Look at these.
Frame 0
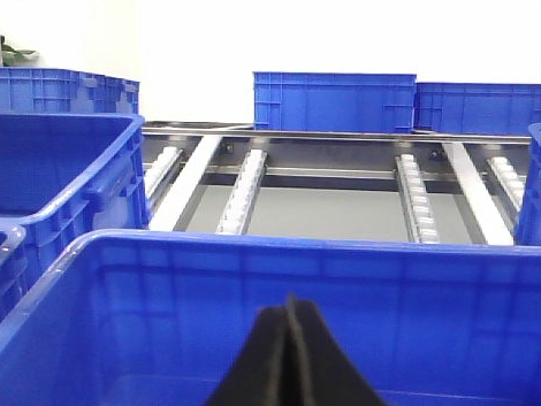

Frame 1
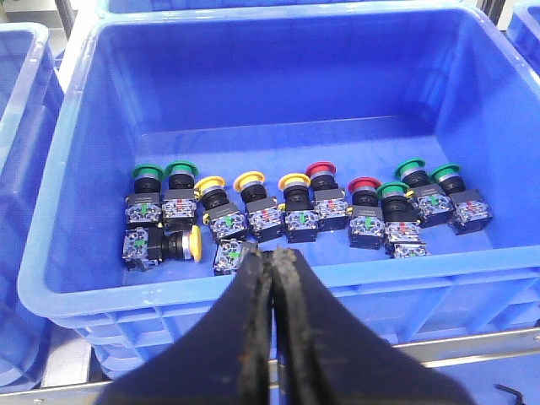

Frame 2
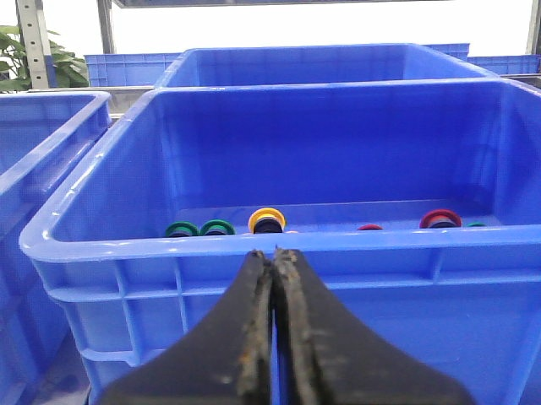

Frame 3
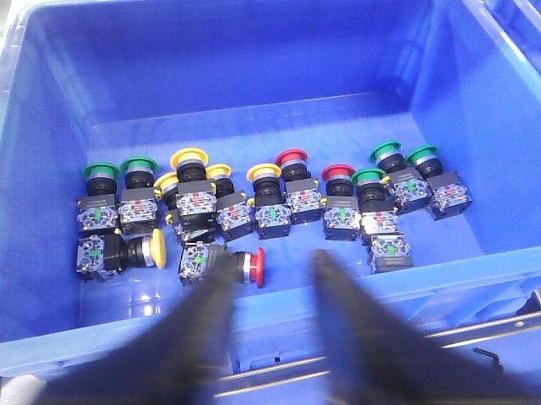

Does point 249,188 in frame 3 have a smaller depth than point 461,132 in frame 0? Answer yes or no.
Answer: yes
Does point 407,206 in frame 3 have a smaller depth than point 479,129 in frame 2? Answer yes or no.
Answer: yes
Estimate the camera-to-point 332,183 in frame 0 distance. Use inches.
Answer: 43.0
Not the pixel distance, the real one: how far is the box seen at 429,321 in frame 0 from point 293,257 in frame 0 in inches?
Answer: 5.2
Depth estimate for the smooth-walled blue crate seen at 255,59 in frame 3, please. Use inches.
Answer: 18.4
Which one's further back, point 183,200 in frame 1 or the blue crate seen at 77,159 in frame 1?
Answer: point 183,200 in frame 1
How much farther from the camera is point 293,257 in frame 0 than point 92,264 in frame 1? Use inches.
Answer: 5.3
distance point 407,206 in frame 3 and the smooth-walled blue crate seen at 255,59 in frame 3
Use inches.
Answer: 9.2
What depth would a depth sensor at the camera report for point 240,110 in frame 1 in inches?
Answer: 21.3
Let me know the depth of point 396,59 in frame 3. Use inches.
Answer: 20.3
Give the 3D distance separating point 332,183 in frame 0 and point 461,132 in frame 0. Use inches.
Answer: 27.5
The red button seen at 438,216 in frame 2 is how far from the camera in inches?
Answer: 16.5
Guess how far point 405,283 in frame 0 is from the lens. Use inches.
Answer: 18.7
